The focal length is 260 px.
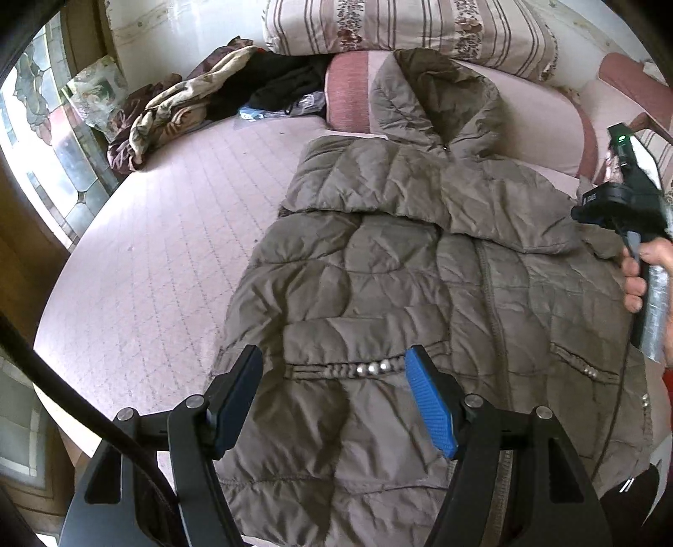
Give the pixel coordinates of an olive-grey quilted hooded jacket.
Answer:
(420, 269)

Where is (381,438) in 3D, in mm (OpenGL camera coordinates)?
(33, -113, -158)

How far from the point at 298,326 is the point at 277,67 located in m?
0.708

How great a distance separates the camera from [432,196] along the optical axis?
271mm

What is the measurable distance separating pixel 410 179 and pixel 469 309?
162 millimetres

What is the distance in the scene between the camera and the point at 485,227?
26.3 cm

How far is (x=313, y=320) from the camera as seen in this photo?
218 mm

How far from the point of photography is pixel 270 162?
43.8cm

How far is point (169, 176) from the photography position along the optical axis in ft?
1.463

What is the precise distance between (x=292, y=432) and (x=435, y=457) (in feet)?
0.337

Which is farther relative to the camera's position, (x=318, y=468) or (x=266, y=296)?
(x=266, y=296)

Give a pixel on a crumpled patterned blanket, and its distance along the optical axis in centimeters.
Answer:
(176, 105), 47.9 centimeters

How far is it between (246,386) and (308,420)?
0.317 ft

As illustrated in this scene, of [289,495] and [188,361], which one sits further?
[188,361]

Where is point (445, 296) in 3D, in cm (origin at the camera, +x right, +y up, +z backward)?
(10.3, -1.5, -22.6)

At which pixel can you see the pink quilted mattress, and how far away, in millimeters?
(160,252), 318 millimeters

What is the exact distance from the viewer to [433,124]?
43.1 cm

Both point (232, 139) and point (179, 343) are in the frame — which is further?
point (232, 139)

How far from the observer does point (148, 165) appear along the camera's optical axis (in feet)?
1.619

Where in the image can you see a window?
(38, 139)

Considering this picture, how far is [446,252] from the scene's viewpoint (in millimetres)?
260

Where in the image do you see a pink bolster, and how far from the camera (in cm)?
(348, 97), 48.8 cm
